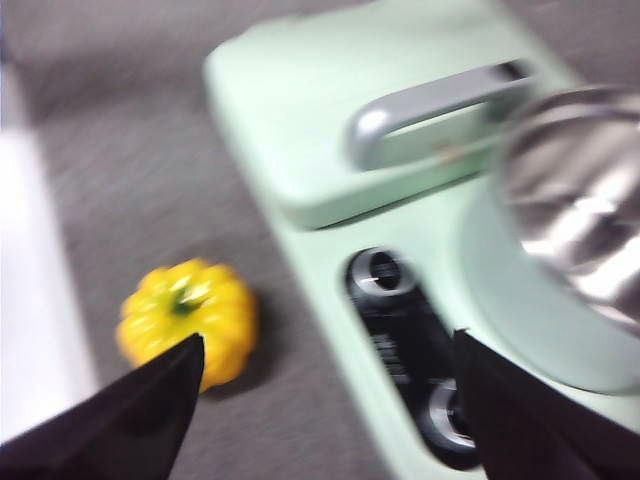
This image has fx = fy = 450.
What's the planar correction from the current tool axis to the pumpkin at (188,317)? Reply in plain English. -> The sideways and vertical offset from the gripper's axis to the pumpkin at (188,317) is 8.4 centimetres left and 7.0 centimetres down.
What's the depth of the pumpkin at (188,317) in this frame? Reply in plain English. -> That's 27.0 centimetres.
